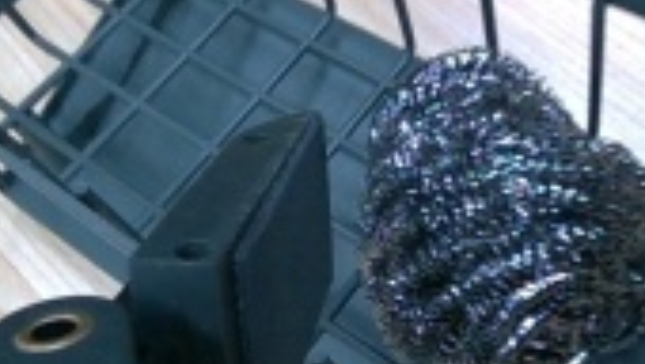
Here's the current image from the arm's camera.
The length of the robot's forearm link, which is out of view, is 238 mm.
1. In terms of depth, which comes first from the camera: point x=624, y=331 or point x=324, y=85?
point x=624, y=331
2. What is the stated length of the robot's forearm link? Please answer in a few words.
238 mm
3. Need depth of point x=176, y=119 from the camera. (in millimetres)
247
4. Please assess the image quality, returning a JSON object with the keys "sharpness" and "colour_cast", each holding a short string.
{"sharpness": "soft and somewhat blurry", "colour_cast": "bluish in the dark areas"}
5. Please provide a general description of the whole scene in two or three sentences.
A shiny, dark metallic scourer with a coiled texture appears on the right, beside or within a dark wire rack or basket. In the foreground, towards the lower left, are dark, solid parts, one of which has an angled, flat-faced shape. A pale surface resembling wood is visible in the background.
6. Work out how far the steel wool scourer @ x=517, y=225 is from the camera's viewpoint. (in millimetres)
131
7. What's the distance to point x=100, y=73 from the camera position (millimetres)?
260
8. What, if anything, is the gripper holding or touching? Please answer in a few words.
Nothing that can be clearly seen.
